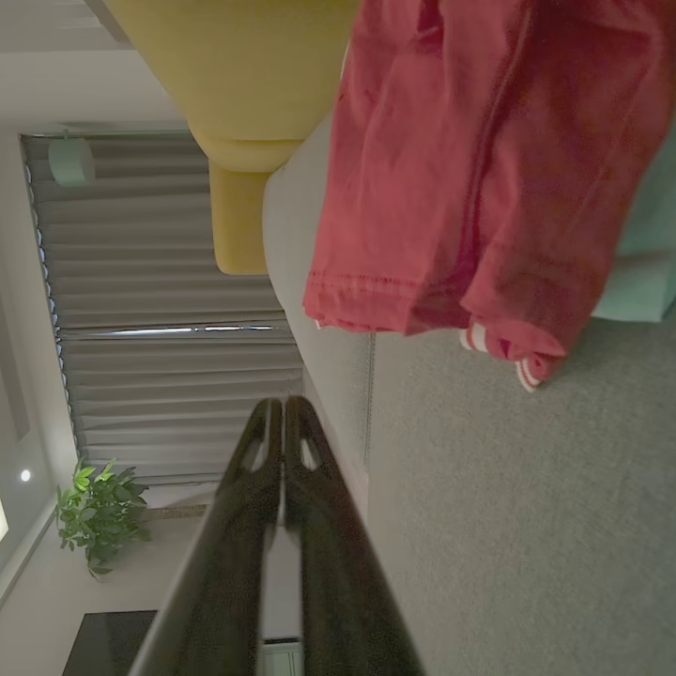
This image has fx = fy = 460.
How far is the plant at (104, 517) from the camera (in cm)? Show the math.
True size: about 60.6 cm
Edge pixels: (57, 523), (141, 513)
Apparent size = sqrt((141 - 57)^2 + (523 - 513)^2) = 85 px
Depth = focal length * true size / apparent size = 460 * 60.6 / 85 = 328.0 cm
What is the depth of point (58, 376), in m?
3.851
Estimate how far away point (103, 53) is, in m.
1.550
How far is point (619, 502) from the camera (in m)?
0.139
